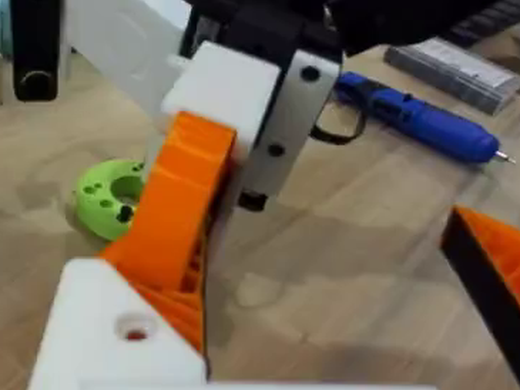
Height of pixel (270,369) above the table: 0.0 cm
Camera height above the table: 27.8 cm
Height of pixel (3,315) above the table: 0.0 cm
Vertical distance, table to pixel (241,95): 20.1 cm
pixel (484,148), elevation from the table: 3.2 cm
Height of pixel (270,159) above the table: 15.6 cm
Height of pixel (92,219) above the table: 1.5 cm
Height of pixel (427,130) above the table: 2.2 cm
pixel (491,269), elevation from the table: 20.9 cm
